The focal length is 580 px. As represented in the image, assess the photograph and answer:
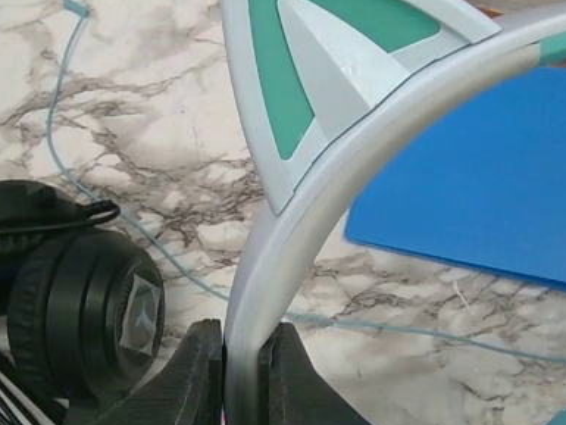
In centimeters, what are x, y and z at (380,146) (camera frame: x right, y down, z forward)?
(1.8, -1.2, 11.1)

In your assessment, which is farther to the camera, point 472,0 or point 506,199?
point 472,0

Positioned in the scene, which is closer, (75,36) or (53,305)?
(53,305)

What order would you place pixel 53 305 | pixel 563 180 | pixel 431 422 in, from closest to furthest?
1. pixel 53 305
2. pixel 431 422
3. pixel 563 180

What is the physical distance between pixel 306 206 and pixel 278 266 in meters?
0.014

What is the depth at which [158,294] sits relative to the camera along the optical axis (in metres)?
0.350

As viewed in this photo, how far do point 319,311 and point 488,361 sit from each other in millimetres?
111

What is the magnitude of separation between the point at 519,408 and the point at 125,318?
0.788 feet

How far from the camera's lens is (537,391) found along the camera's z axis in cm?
34.6

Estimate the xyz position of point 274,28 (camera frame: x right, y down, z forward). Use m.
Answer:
(-0.002, -0.034, 0.110)

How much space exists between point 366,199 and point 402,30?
29.6cm

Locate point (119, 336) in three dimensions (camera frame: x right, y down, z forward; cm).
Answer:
(-8.6, 6.5, 30.0)

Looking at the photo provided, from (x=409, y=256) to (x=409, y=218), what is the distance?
0.086ft

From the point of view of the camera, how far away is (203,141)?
0.435 m

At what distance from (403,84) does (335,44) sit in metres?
0.015

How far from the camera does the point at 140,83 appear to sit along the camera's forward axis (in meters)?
0.462

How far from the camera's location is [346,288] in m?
0.381

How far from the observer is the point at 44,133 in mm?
448

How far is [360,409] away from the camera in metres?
0.348

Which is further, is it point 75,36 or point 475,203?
point 75,36

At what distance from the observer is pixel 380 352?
362 mm

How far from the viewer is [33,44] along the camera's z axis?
1.592 ft

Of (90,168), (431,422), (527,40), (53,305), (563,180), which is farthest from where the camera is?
(90,168)
